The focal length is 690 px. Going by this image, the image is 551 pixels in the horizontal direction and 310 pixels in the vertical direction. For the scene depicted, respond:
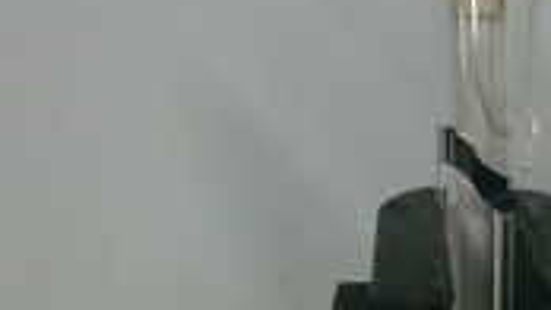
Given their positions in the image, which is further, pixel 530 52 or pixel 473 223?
pixel 530 52

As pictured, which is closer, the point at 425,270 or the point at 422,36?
the point at 425,270

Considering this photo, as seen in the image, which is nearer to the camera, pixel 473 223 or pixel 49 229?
pixel 473 223

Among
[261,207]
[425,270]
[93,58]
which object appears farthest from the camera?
[93,58]

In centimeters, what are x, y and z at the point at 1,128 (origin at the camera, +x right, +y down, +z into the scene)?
(-7.0, -0.6, 19.9)

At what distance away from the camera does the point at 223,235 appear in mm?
177

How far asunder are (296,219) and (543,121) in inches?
2.84

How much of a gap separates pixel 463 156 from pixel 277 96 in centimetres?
10.9

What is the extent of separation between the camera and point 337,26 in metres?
0.201

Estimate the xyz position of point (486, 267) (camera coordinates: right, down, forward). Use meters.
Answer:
(0.028, 0.015, 0.088)

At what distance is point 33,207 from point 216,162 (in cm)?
4.6

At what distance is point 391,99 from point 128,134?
0.070 metres

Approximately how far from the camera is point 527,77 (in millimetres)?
182

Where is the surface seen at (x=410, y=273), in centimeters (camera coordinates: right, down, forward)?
(1.6, 1.4, 7.9)

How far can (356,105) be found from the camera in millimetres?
189

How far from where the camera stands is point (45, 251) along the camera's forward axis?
0.596 feet

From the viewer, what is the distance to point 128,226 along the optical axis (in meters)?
0.182

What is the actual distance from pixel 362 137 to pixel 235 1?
0.187 ft

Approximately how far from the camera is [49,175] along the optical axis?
0.191 metres

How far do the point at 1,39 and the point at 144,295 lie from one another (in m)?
0.087

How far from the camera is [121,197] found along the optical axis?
0.609 ft

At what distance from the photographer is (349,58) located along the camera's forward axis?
7.70 inches

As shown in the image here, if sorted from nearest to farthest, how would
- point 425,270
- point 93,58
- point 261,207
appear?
point 425,270, point 261,207, point 93,58
